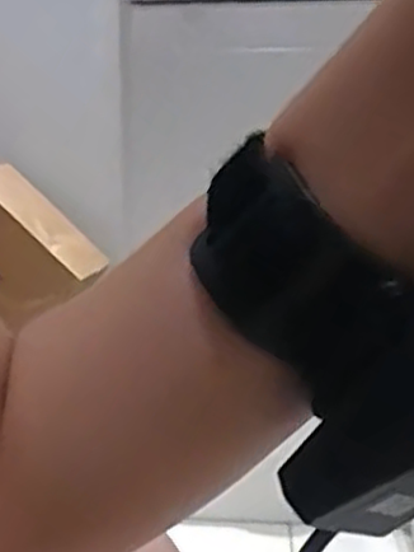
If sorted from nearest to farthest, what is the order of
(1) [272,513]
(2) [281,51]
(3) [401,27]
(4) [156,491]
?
(3) [401,27]
(4) [156,491]
(2) [281,51]
(1) [272,513]

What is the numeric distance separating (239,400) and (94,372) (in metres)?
0.04

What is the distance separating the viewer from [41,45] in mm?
1384

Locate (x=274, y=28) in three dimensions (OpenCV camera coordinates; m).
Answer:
(0.094, -0.344, 1.204)

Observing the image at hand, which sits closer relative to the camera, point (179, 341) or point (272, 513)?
point (179, 341)

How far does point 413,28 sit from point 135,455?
0.13 metres

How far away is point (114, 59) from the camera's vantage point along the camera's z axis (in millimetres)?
1313

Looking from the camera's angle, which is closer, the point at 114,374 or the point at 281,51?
the point at 114,374

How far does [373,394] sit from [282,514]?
1.21 m

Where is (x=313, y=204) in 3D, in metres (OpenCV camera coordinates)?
(0.025, -0.017, 0.203)

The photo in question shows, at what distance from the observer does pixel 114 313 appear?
0.790 feet

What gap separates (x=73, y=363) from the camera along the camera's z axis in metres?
0.25

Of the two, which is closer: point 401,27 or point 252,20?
point 401,27

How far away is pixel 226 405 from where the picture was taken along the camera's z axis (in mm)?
230

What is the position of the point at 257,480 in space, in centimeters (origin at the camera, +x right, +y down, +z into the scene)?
(7.8, 32.3, 136.4)

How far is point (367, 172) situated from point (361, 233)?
14 millimetres

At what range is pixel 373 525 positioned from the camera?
0.22m

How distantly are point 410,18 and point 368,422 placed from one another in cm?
9.5

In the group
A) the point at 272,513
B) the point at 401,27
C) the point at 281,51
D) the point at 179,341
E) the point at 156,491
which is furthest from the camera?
the point at 272,513

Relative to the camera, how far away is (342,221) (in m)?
0.20

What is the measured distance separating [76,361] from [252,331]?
61 mm

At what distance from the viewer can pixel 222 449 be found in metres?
0.24

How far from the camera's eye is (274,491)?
53.29 inches
